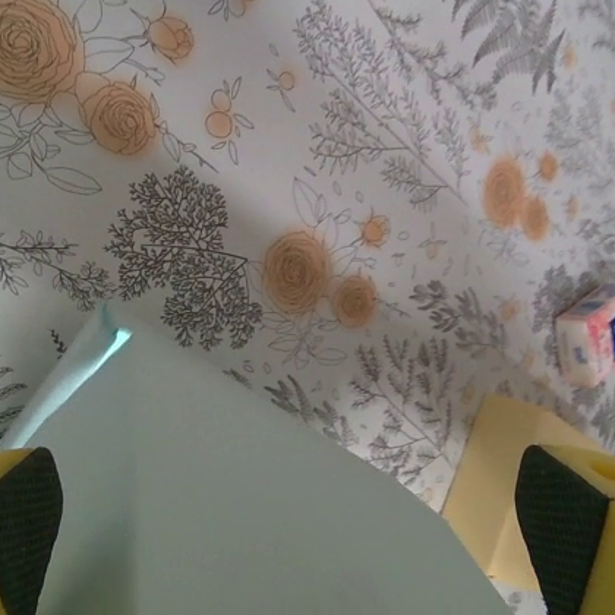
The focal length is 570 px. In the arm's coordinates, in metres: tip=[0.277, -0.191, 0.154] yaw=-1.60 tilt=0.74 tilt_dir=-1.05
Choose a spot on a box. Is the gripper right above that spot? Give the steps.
Box: pixel (598, 333)
Where the gripper would land: (44, 333)
Error right in the image ~ 0.362 m
Error up in the image ~ -0.046 m
Image right, in the arm's axes = (cos(yaw), sin(yaw)) = (cos(-1.60), sin(-1.60)) = (-0.029, -1.000)
Image up, in the arm's axes = (-sin(yaw), cos(yaw)) = (1.000, -0.029)
Move = error right * image right + error up * image up = 0.362 * (-0.029, -1.000) + (-0.046) * (1.000, -0.029) = (-0.056, -0.361) m
New position = tip + move = (0.277, -0.191) + (-0.056, -0.361) = (0.221, -0.552) m
Distance to move = sqrt((-0.056)**2 + (-0.361)**2) = 0.365 m
Lined up (within 0.02 m)? 0.365 >= 0.02, so no
